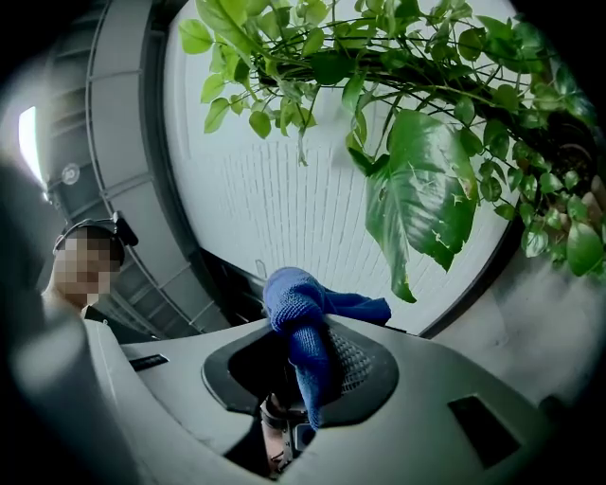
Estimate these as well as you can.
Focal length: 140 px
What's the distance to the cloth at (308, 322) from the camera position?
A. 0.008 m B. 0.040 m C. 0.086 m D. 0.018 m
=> C.
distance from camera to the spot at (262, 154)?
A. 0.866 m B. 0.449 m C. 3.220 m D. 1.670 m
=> A.
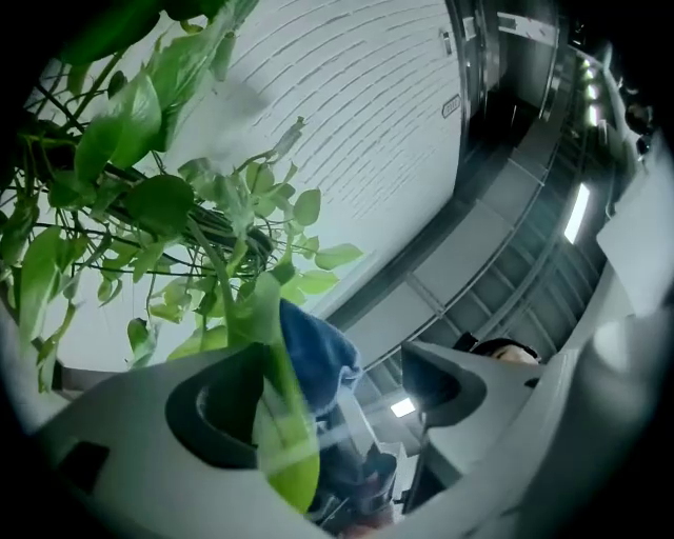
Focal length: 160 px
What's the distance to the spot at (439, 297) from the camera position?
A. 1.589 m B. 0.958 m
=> A.
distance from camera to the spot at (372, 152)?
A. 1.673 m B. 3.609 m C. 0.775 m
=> C.
